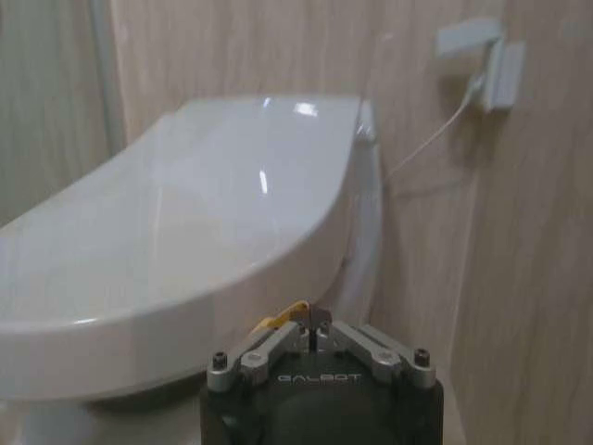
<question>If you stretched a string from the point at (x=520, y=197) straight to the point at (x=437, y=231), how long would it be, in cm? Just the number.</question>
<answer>22.5</answer>
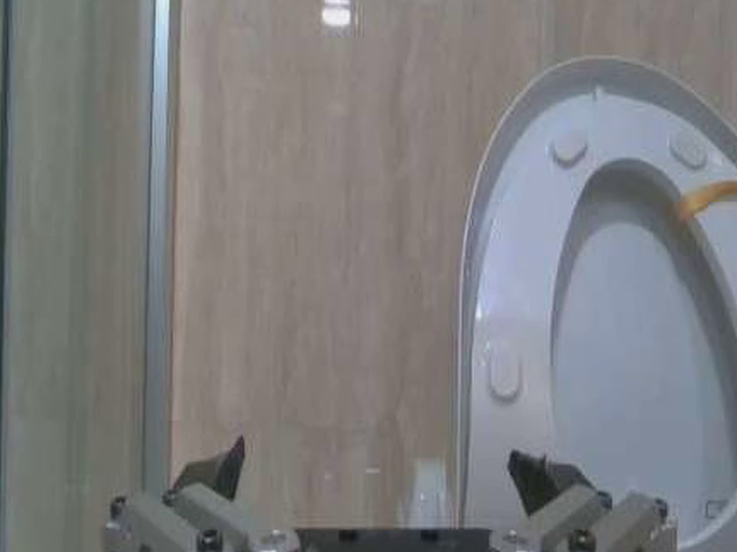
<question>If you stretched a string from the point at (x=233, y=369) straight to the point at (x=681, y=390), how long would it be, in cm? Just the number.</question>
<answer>58.4</answer>
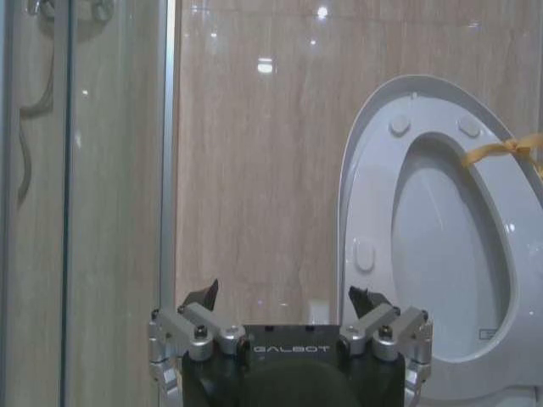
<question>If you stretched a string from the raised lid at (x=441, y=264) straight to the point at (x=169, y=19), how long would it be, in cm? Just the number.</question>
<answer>79.7</answer>
